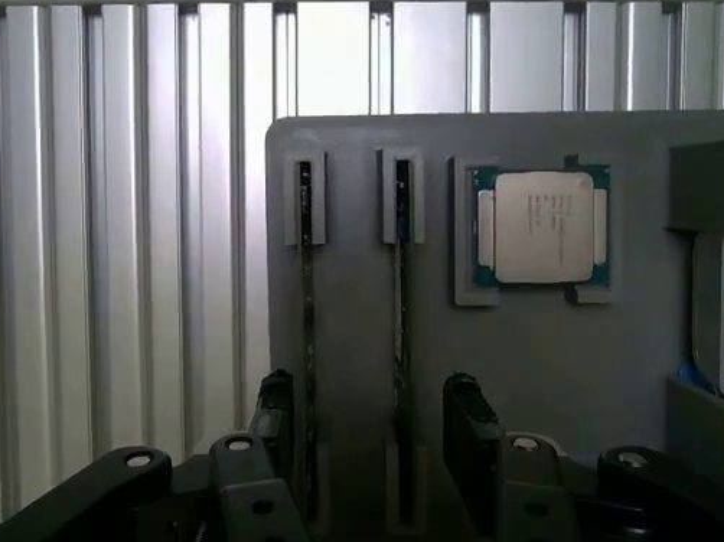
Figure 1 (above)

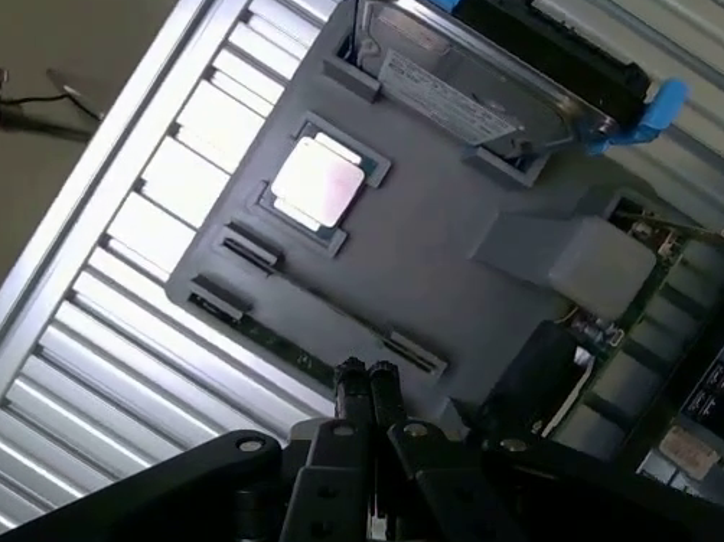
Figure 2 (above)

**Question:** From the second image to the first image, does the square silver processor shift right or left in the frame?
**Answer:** right

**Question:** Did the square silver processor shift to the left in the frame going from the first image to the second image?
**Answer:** yes

